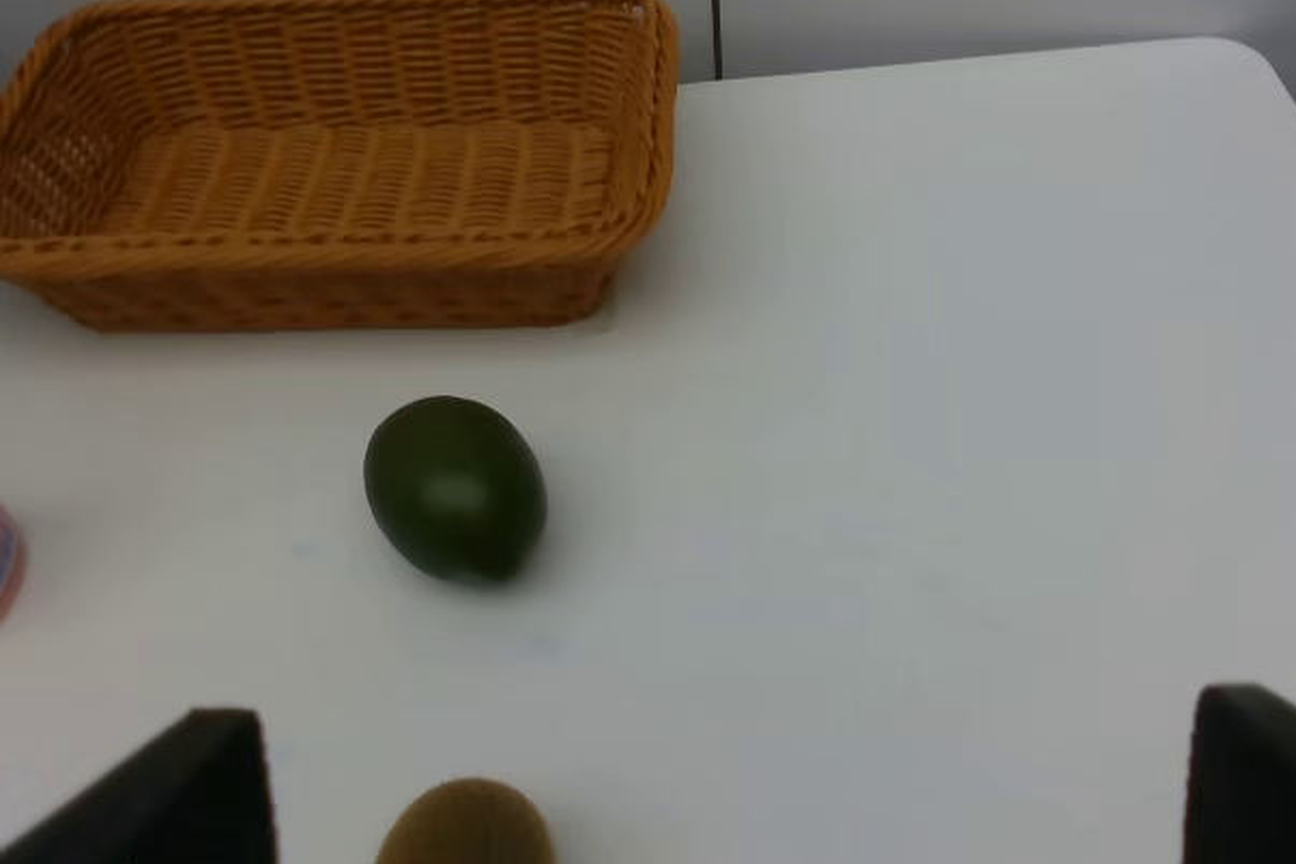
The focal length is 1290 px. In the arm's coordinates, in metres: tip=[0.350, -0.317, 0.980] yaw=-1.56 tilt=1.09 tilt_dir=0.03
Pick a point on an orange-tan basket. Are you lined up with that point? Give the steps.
Orange-tan basket: at (325, 276)
Going straight down, the gripper lands: below the image
Error right in the image ≈ -0.155 m
Error up in the image ≈ 0.328 m
Image right, in the arm's axes = (cos(yaw), sin(yaw)) = (cos(-1.56), sin(-1.56)) = (0.011, -1.000)
Image up, in the arm's axes = (-sin(yaw), cos(yaw)) = (1.000, 0.011)
Move = error right × image right + error up × image up = -0.155 × (0.011, -1.000) + 0.328 × (1.000, 0.011) = (0.326, 0.159) m
Goal = tip + move = (0.350, -0.317) + (0.326, 0.159) = (0.676, -0.158) m
Length of the move = √(0.326² + 0.159²) = 0.363 m
Lined up (within 0.02 m)? 0.363 ≥ 0.02, so no
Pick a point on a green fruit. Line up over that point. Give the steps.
Green fruit: at (454, 486)
Going straight down, the gripper lands: below the image
Error right in the image ≈ -0.089 m
Error up in the image ≈ 0.210 m
Image right, in the arm's axes = (cos(yaw), sin(yaw)) = (cos(-1.56), sin(-1.56)) = (0.011, -1.000)
Image up, in the arm's axes = (-sin(yaw), cos(yaw)) = (1.000, 0.011)
Move = error right × image right + error up × image up = -0.089 × (0.011, -1.000) + 0.210 × (1.000, 0.011) = (0.209, 0.091) m
Goal = tip + move = (0.350, -0.317) + (0.209, 0.091) = (0.559, -0.226) m
Length of the move = √(0.209² + 0.091²) = 0.228 m
Lined up before moving (within 0.02 m)? 0.228 ≥ 0.02, so no
